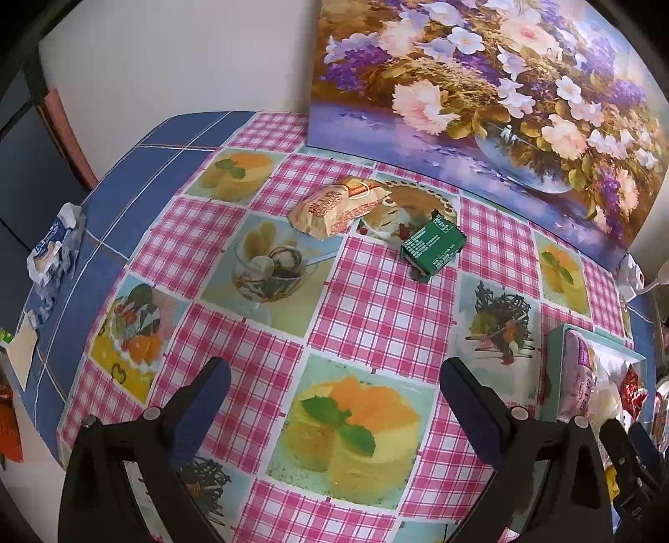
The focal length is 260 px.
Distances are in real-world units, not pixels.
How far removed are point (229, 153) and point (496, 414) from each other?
434mm

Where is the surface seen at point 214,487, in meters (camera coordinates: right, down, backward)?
(-0.102, 0.172, -0.152)

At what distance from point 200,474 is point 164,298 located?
182 mm

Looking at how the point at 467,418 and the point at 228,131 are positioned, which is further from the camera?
the point at 228,131

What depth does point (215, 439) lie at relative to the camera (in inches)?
6.84

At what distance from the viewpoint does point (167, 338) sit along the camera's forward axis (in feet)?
0.697

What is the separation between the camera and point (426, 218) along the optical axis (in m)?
0.283

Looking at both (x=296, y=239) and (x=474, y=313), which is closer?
(x=474, y=313)

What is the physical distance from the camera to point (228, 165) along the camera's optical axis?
12.90 inches

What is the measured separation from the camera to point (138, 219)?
0.937 feet

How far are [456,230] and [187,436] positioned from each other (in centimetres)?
27.6

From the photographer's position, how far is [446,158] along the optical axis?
0.290 metres

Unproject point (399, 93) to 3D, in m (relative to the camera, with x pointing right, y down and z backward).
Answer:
(0.083, -0.245, -0.248)

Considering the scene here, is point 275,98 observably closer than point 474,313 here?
No

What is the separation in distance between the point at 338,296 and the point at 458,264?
5.38 inches

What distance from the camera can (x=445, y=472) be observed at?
6.39 inches

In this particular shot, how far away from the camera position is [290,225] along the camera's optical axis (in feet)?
0.900

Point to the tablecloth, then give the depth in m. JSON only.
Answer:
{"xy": [376, 301], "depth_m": 0.235}
